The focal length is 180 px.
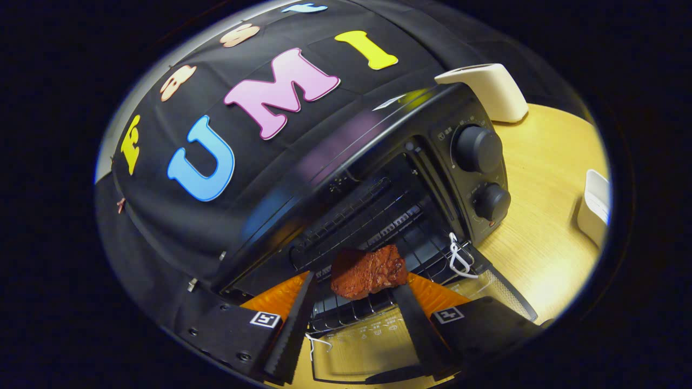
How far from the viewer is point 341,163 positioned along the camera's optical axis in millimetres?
87

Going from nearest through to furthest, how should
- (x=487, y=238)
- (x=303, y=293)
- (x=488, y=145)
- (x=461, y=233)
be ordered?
(x=488, y=145) < (x=303, y=293) < (x=461, y=233) < (x=487, y=238)

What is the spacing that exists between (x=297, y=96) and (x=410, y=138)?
1.991 ft

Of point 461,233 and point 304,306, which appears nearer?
point 304,306

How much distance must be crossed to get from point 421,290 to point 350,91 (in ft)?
2.21

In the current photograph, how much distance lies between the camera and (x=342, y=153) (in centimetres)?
10.0

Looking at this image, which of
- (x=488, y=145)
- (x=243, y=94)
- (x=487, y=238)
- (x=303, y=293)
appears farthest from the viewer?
(x=243, y=94)

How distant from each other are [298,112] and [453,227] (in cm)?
61.0

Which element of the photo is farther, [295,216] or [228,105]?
[228,105]

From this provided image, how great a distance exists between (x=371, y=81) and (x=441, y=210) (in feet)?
2.15

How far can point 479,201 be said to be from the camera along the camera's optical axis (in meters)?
0.12

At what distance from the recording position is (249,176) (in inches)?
22.49

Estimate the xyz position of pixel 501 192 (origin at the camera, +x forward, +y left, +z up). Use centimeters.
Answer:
(10.5, -12.2, 0.9)

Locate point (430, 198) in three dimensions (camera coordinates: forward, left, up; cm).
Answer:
(12.3, -5.9, 0.3)

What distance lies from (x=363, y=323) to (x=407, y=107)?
26.9 cm

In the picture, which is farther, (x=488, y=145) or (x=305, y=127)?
(x=305, y=127)

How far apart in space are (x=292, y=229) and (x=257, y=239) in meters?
0.03

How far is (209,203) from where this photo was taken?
1.814 ft

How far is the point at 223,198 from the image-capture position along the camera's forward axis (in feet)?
1.86

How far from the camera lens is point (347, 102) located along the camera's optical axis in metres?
0.54

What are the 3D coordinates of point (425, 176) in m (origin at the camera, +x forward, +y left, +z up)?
(0.104, -0.047, 0.018)

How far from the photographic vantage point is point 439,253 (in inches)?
6.18

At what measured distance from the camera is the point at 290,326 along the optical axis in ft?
0.21
